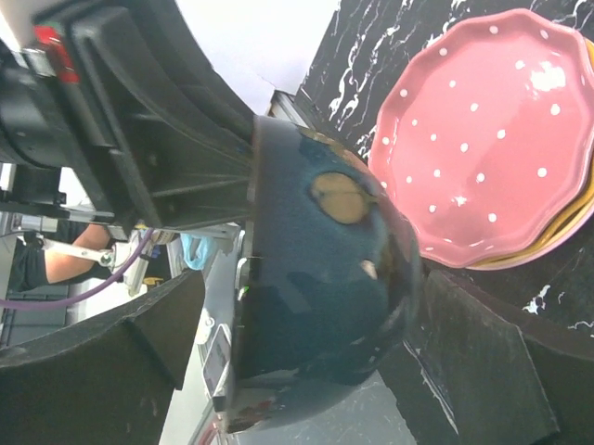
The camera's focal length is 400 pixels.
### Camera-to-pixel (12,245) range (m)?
0.891 m

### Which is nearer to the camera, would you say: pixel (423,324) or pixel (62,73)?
Pixel (62,73)

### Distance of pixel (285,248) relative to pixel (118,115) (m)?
0.098 m

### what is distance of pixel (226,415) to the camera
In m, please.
0.123 m

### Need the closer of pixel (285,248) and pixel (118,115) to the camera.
Pixel (285,248)

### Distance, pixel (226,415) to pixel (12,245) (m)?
0.967 m

